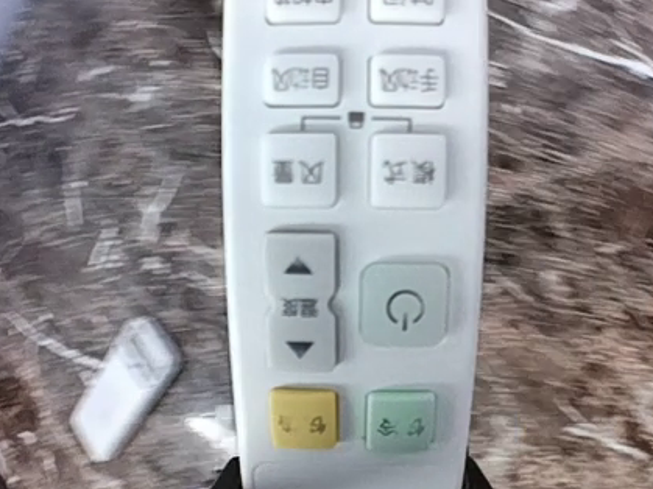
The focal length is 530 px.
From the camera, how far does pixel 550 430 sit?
26.4 cm

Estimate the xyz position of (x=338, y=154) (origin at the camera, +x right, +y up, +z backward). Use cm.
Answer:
(0.2, 1.1, -6.6)

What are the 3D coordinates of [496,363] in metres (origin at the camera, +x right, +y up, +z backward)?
(0.095, -0.068, -0.285)

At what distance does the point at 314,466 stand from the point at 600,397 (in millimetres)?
237

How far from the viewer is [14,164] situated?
1.883 ft

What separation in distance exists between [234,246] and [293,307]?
0.037 feet

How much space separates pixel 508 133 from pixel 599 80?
2.55 inches

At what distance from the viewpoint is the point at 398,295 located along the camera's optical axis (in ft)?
0.226

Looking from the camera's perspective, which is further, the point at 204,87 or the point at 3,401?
the point at 3,401

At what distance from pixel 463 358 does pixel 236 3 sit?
57 mm

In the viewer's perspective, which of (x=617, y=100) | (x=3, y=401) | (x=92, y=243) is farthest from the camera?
(x=3, y=401)

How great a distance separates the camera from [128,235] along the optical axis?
0.444 meters

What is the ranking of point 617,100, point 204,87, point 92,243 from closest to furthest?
point 617,100
point 204,87
point 92,243

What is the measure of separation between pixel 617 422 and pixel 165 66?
0.452 metres

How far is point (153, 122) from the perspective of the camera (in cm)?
45.2

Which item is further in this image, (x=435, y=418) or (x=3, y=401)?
(x=3, y=401)

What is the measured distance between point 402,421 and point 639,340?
0.236 metres

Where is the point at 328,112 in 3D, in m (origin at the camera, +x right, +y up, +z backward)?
(0.000, 0.016, -0.065)

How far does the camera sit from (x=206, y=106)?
0.421 meters

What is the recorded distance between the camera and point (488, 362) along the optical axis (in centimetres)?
28.7

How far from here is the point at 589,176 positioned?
0.895 feet

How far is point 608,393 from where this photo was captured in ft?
0.827

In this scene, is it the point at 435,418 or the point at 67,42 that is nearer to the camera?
the point at 435,418
